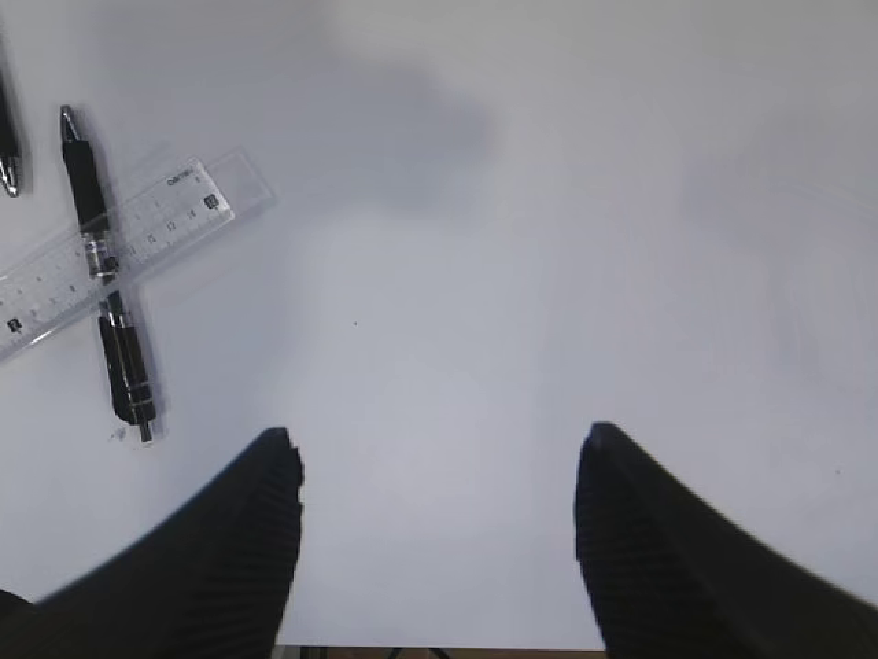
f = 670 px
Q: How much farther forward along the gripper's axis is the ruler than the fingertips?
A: 6.7 inches
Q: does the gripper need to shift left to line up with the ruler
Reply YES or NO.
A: YES
